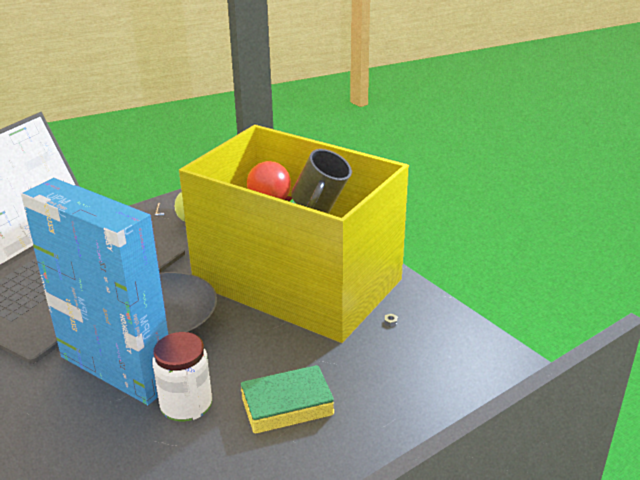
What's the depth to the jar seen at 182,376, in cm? 100.4 centimetres
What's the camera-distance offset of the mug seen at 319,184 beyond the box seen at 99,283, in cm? 15.3 centimetres
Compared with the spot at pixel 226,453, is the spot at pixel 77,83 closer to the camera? no
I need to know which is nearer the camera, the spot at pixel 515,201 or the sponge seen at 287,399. the sponge seen at 287,399
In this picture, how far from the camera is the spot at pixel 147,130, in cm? 334.8 centimetres
